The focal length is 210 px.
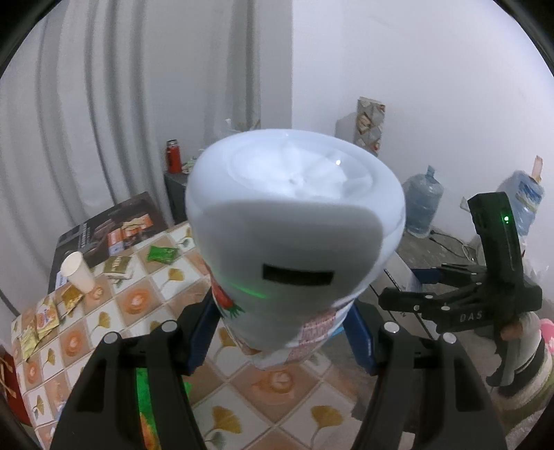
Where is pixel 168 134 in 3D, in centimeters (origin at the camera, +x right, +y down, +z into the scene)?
(-60.1, -54.4, 97.9)

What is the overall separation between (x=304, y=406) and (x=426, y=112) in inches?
62.89

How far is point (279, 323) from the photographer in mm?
71

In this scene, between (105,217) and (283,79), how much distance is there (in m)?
1.17

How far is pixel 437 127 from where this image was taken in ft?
3.23

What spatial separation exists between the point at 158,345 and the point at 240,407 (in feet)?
0.79

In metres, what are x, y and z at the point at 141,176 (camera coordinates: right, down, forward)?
(-0.698, -0.294, 0.909)

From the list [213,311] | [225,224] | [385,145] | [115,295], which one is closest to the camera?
[225,224]

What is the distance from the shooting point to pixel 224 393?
0.746ft

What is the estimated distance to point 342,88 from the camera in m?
1.28

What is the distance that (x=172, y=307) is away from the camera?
33.9cm

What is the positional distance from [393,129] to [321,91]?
21.98 inches

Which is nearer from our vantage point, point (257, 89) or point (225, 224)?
point (225, 224)

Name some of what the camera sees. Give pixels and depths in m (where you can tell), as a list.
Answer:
- white strawberry drink bottle (294,235): 0.050 m
- tiled cloth (145,305): 0.335 m
- green packet (161,254): 0.435 m
- paper cup (78,272)

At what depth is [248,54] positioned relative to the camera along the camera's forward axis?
1026 millimetres

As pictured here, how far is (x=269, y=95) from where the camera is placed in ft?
3.68

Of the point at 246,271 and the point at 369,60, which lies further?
the point at 369,60

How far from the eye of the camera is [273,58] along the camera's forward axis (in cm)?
95.4
